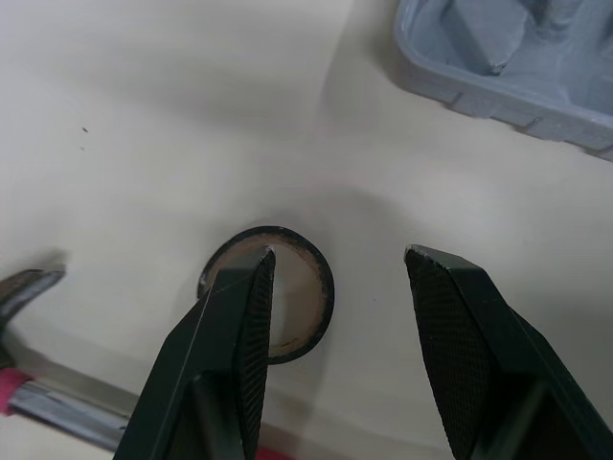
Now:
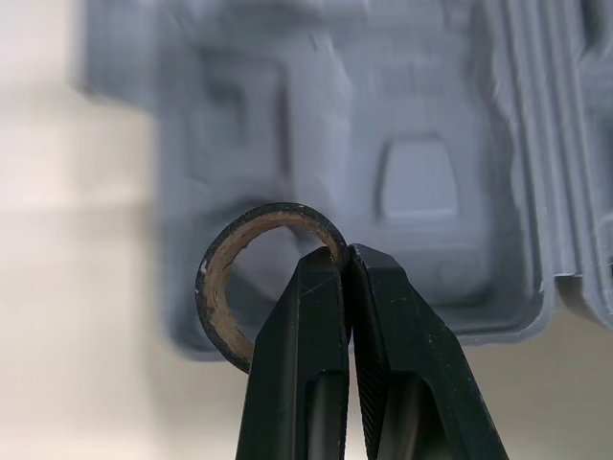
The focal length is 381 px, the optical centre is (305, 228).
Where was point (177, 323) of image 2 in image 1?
[407, 23]
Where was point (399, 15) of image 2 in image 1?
out of view
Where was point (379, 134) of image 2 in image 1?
out of view
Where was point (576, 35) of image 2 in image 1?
out of view
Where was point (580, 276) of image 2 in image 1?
out of view
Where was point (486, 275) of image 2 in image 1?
out of view
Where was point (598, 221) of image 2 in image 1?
out of view
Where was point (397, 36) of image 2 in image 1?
out of view
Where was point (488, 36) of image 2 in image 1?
out of view
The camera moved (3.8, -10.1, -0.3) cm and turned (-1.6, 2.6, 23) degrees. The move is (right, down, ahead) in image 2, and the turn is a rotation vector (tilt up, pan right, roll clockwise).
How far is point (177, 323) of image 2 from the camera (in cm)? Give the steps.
In image 1: (407, 23)
Lens distortion: small
With the camera's turn undone = (407, 23) rotated by (1.6, -2.6, -23) degrees = (300, -10)
Parallax in y = -10 - 323 = -333 px
Pixels from centre = -10 - 228 = -238 px
Depth = (focal length * move down - pixels from centre * move ahead) / parallax = (381 * (-10.1) - (-238) * (-0.3)) / (-333) = (-3848.1 - 71.4) / (-333) = -3919.5 / (-333) = 11.8 cm
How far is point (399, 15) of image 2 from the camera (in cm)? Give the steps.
In image 1: out of view, so can't triangulate
Depth by eye ~ 13.5 cm
